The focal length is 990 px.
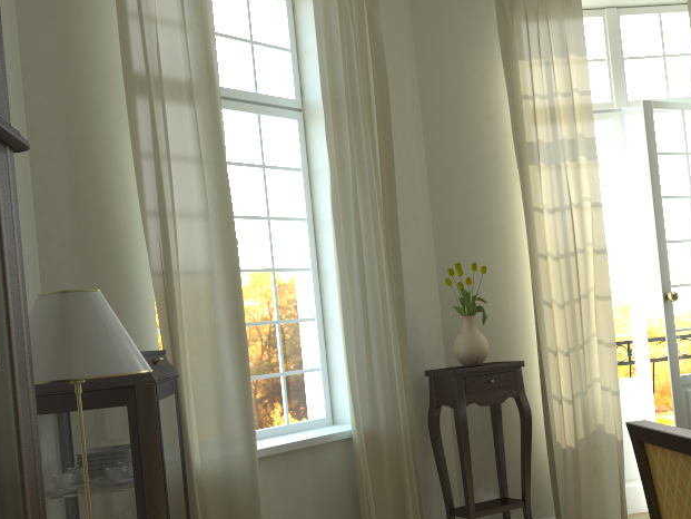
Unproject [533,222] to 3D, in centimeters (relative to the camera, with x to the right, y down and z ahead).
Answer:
(116, -23, 605)

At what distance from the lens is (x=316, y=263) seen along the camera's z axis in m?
5.78

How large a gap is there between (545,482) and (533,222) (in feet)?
5.36

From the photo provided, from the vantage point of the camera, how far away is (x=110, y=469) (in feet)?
10.3

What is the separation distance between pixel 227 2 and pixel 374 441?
2524mm

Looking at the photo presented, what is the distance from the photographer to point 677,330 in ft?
20.4

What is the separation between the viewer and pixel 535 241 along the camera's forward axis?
19.8 feet

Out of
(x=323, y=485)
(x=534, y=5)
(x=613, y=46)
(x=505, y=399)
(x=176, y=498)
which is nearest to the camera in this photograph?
(x=176, y=498)

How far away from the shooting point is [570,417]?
5877 mm

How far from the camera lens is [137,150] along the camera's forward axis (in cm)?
437

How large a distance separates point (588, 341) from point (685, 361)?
76cm

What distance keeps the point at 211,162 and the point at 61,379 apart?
2.31 metres

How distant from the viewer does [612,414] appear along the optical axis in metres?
5.95

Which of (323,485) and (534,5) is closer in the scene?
(323,485)

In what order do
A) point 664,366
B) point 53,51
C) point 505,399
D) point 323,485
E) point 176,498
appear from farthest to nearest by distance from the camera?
point 664,366, point 505,399, point 323,485, point 53,51, point 176,498

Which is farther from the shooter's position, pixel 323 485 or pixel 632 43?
pixel 632 43

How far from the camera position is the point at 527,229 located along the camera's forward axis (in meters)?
6.01

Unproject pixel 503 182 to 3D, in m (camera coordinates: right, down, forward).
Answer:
(1.00, -0.49, 6.20)

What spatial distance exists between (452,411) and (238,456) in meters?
1.98

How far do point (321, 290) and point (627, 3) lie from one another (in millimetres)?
2894

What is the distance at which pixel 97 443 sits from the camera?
10.3 ft

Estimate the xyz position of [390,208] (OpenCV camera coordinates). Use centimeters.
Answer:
(25, -28, 560)

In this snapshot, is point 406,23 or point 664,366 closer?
point 406,23
